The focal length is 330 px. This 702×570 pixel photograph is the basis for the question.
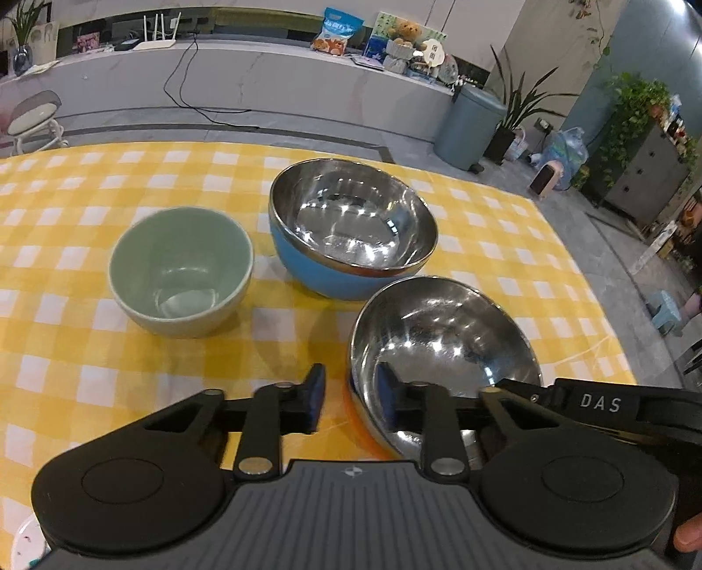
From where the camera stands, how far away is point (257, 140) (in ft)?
3.792

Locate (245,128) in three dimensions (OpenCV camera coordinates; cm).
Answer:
(-44.5, -69.4, 120.7)

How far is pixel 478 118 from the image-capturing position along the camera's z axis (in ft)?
4.200

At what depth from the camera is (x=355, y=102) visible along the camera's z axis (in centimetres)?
137.7

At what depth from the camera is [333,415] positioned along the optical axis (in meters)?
0.207

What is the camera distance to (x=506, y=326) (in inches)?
7.70

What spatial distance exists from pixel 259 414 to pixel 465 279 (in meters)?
0.291

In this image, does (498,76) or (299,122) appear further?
(498,76)

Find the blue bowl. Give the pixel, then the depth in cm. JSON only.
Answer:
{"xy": [351, 233], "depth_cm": 26.9}

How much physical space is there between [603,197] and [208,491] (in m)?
2.927

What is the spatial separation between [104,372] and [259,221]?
0.635 feet

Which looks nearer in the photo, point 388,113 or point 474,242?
point 474,242

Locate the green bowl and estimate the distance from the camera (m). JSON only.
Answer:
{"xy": [180, 268], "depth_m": 0.222}

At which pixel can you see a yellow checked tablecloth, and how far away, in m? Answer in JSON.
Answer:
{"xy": [88, 373], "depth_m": 0.167}

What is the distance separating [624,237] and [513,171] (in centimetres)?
129.1

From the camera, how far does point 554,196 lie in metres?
1.793

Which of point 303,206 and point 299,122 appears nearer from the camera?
point 303,206

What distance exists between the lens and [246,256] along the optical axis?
205 millimetres

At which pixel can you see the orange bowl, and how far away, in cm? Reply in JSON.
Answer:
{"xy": [443, 347], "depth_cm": 20.1}

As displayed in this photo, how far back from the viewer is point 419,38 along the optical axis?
128.5cm

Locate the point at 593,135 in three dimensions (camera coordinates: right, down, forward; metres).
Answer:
(1.901, -1.238, 1.831)
